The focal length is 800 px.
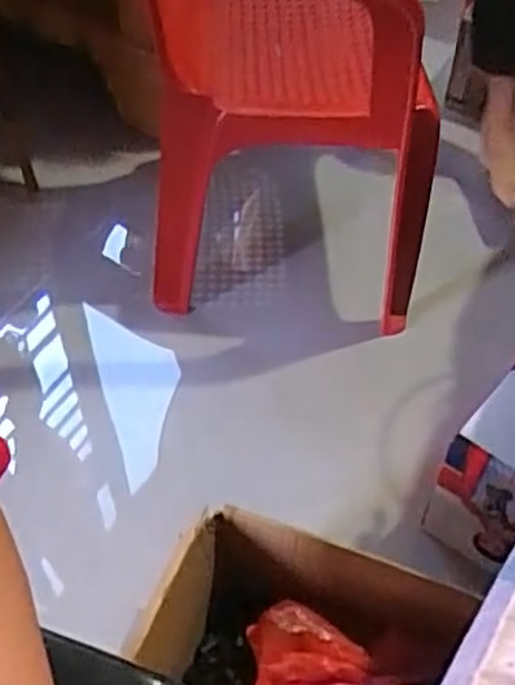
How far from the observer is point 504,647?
0.357 metres

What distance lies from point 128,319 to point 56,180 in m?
0.298

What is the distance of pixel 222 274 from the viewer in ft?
3.776

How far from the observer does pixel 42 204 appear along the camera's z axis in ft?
4.060

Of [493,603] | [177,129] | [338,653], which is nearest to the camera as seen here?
[493,603]

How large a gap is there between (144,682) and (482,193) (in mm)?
1063

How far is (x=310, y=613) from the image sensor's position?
28.78 inches

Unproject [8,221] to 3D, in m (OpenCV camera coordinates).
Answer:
(-0.390, -0.191, 1.243)

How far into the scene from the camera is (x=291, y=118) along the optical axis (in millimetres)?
845

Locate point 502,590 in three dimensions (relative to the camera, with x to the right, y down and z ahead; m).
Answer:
(0.115, 0.116, 0.386)

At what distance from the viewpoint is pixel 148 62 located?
1129 millimetres

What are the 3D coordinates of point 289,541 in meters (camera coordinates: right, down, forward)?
(0.028, 0.176, 0.723)

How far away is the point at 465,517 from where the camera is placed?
865mm

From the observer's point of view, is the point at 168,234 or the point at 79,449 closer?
the point at 168,234

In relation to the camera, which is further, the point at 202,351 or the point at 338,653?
the point at 202,351

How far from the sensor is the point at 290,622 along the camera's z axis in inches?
28.28

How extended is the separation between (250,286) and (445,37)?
63.0 cm

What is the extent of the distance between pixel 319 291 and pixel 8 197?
52.4cm

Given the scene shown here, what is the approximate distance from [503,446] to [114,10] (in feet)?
2.675

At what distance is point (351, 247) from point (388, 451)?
279 millimetres

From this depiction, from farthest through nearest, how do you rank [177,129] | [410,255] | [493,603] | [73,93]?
[73,93] → [410,255] → [177,129] → [493,603]

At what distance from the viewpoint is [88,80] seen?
46.86 inches

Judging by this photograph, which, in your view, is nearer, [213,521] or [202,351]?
[213,521]
